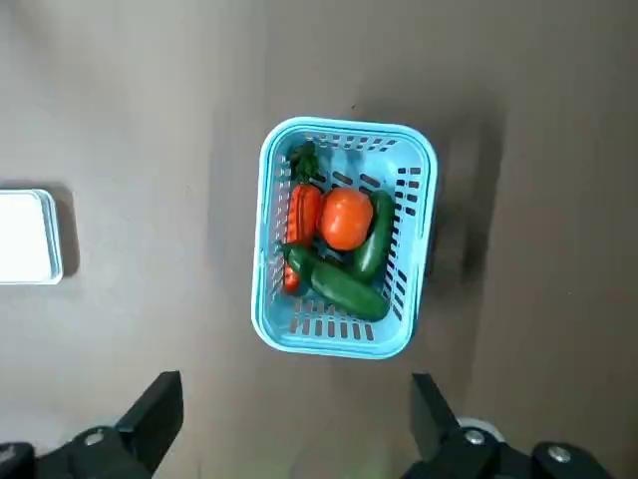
The distance from the gripper fingertips to the round orange-red tomato @ (345, 218) is what? A rough figure will do.
38 cm

